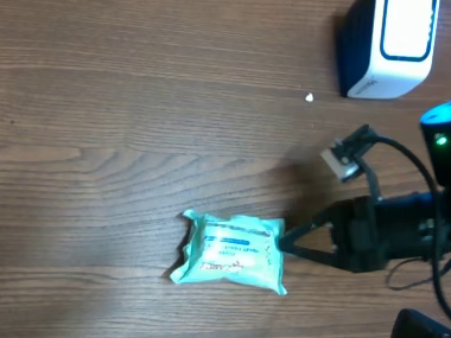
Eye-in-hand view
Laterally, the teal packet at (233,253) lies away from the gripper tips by 5.2 centimeters to the right.
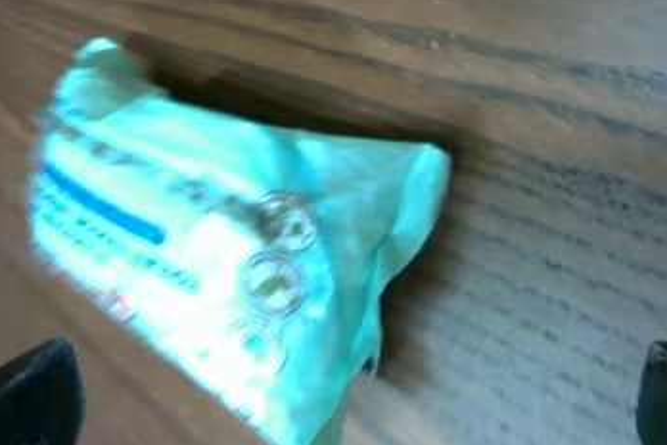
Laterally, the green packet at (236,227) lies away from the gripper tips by 2.4 centimeters to the left.
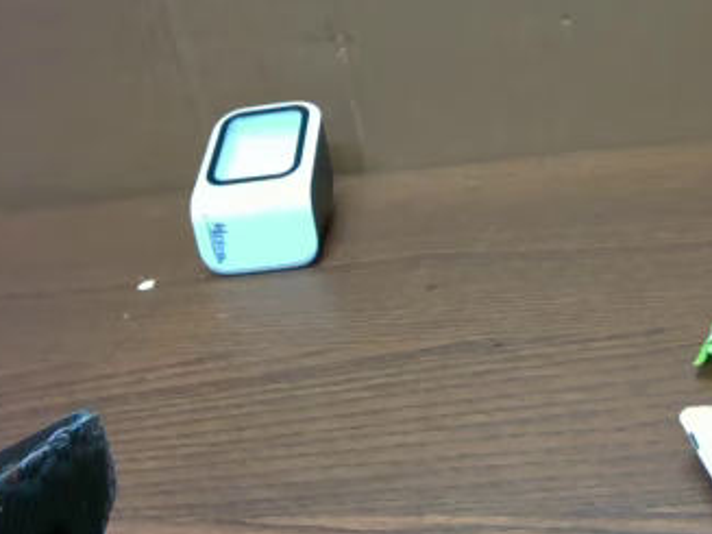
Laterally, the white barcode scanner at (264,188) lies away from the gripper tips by 13.4 centimeters to the left.
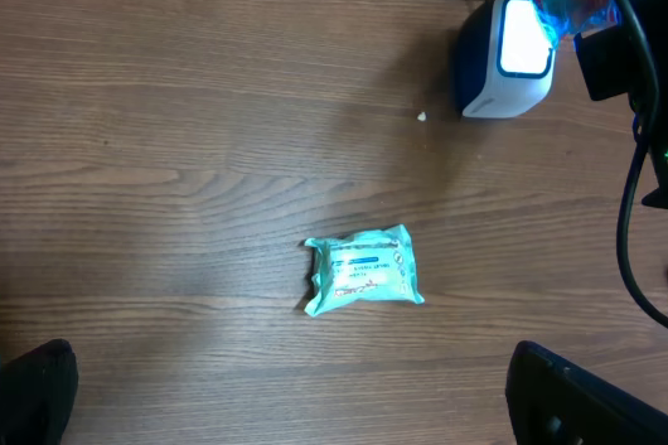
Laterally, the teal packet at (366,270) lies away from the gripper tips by 7.7 centimeters to the right.
